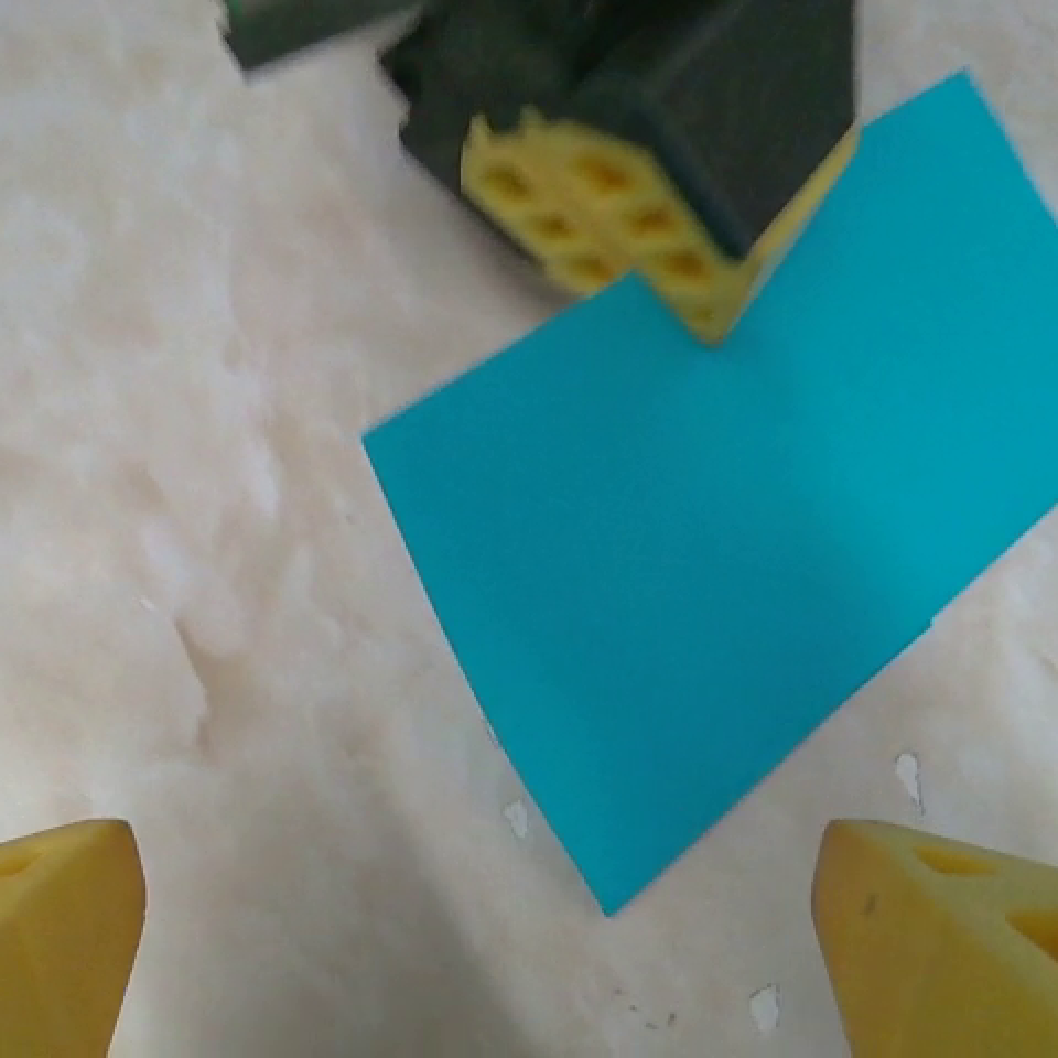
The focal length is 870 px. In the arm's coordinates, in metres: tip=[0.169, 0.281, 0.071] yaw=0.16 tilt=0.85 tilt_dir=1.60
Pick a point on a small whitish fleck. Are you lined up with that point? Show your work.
Small whitish fleck: at (768, 997)
Where the gripper would land if lowered vertically: (425, 878)
Offset right in the picture ≈ 0.063 m
Offset up in the picture ≈ -0.020 m
Picture right, in the arm's axes = (cos(yaw), sin(yaw)) = (cos(0.16), sin(0.16)) = (0.987, 0.159)
Picture up, in the arm's axes = (-sin(yaw), cos(yaw)) = (-0.159, 0.987)
Move = offset right · picture right + offset up · picture up = 0.063 · (0.987, 0.159) + (-0.020) · (-0.159, 0.987) = (0.065, -0.010) m
New position = tip + move = (0.169, 0.281) + (0.065, -0.010) = (0.234, 0.271) m
Distance to move = √(0.065² + (-0.010)²) = 0.066 m
Lined up (within 0.02 m)? 0.066 ≥ 0.02, so no
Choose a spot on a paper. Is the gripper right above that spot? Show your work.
Paper: at (679, 541)
Where the gripper would land if lowered vertically: (425, 878)
Offset right in the picture ≈ 0.044 m
Offset up in the picture ≈ 0.057 m
Picture right, in the arm's axes = (cos(yaw), sin(yaw)) = (cos(0.16), sin(0.16)) = (0.987, 0.159)
Picture up, in the arm's axes = (-sin(yaw), cos(yaw)) = (-0.159, 0.987)
Move = offset right · picture right + offset up · picture up = 0.044 · (0.987, 0.159) + 0.057 · (-0.159, 0.987) = (0.034, 0.063) m
New position = tip + move = (0.169, 0.281) + (0.034, 0.063) = (0.203, 0.344) m
Distance to move = √(0.034² + 0.063²) = 0.072 m
Lined up (within 0.02 m)? 0.072 ≥ 0.02, so no
